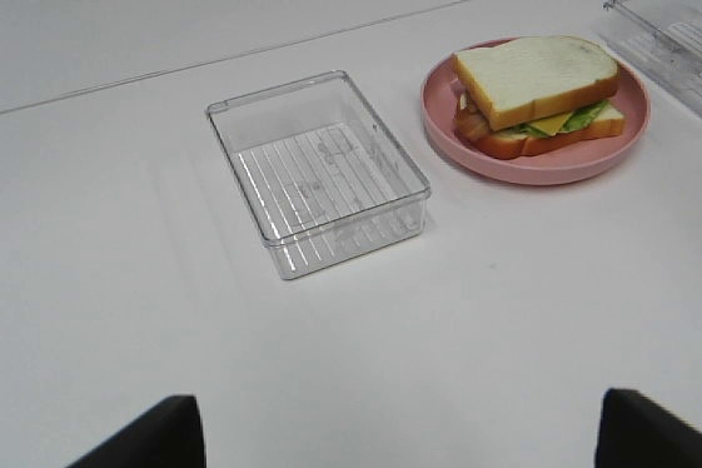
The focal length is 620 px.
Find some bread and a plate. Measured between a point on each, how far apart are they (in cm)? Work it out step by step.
Bread: at (523, 80), depth ≈ 54.5 cm
Plate: at (577, 162), depth ≈ 54.8 cm
Difference in the image plane ≈ 8.6 cm
Depth difference = 54.8 − 54.5 = 0.3 cm
Total distance = √(difference in the image plane² + depth difference²) = √(8.6² + 0.3²) = 8.6 cm
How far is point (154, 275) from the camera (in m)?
0.48
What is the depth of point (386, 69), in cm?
66.8
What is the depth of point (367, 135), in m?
0.57
